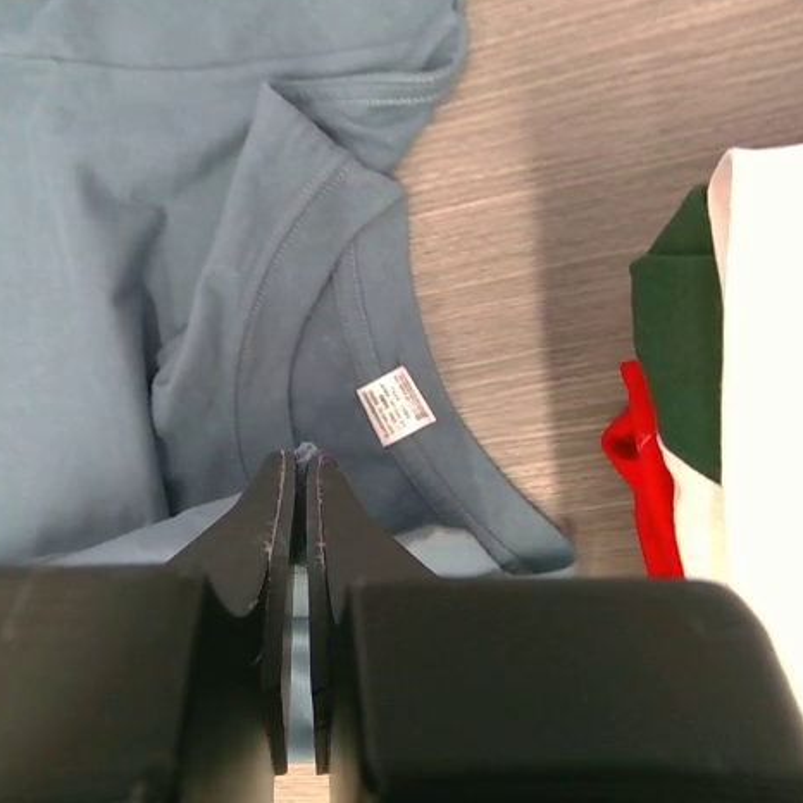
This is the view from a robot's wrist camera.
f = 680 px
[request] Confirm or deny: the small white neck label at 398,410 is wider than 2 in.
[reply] No.
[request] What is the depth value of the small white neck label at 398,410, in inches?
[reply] 11.0
